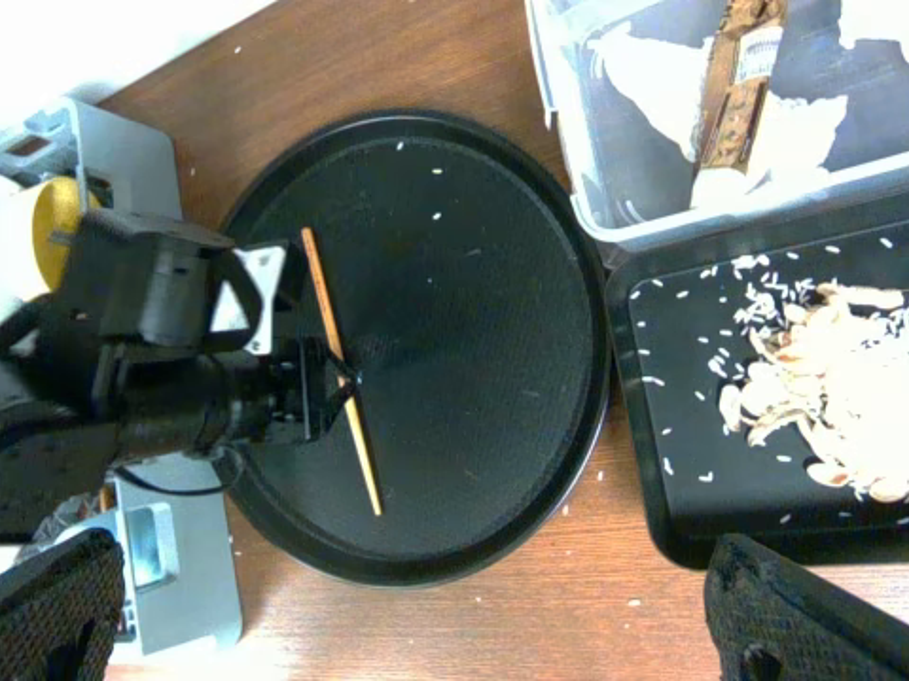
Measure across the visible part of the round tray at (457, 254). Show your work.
Physical size: about 34.9 cm
Edge pixels: (413, 113), (423, 582)
Size in the image = sqrt((423 - 413)^2 + (582 - 113)^2) = 469 px
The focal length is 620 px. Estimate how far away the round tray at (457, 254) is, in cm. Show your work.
Distance from the camera = focal length * physical size / size in the image = 620 * 34.9 / 469 = 46.1 cm
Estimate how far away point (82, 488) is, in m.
0.27
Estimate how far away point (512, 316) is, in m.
0.44
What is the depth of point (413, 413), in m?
0.47
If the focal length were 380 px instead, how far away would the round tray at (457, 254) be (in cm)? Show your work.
Distance from the camera = focal length * physical size / size in the image = 380 * 34.9 / 469 = 28.3 cm
